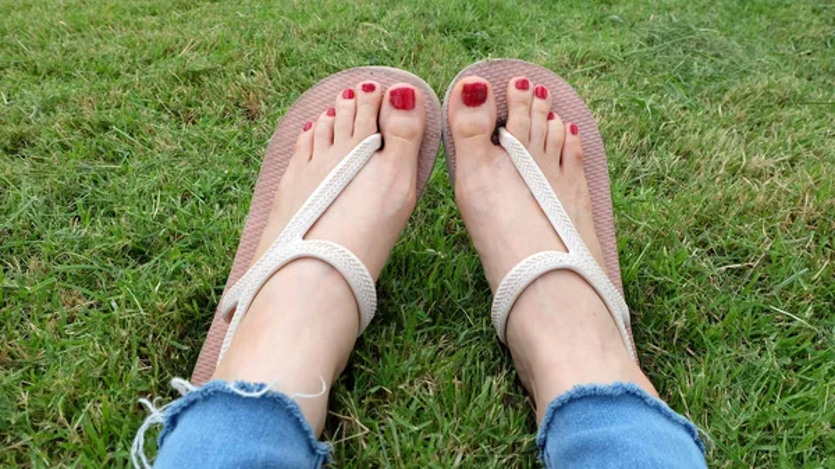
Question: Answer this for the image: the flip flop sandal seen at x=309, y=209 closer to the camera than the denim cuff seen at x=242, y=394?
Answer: No.

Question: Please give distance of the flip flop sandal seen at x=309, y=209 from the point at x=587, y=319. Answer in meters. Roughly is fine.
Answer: Approx. 0.18 m.

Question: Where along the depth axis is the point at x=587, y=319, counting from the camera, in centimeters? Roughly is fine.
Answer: Approx. 45 cm.

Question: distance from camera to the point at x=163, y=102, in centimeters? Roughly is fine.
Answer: Approx. 63 cm.

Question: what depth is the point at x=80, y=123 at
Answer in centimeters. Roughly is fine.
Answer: Approx. 61 cm.

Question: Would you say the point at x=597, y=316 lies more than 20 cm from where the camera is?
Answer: Yes.

